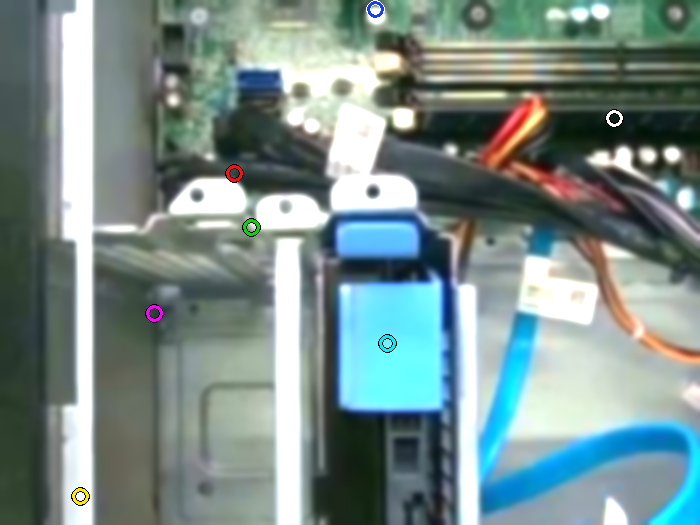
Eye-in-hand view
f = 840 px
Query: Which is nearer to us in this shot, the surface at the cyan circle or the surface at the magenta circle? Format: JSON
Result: {"value": "surface at the cyan circle"}
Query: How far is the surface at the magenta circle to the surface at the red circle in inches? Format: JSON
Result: {"value_in": 3.2}
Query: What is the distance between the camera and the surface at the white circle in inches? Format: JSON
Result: {"value_in": 11.6}
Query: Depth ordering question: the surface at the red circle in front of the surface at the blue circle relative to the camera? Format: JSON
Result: {"value": true}
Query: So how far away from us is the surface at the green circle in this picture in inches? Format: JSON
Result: {"value_in": 7.0}
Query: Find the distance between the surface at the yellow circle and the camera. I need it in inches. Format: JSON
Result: {"value_in": 6.3}
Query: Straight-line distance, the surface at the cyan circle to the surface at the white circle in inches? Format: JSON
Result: {"value_in": 6.5}
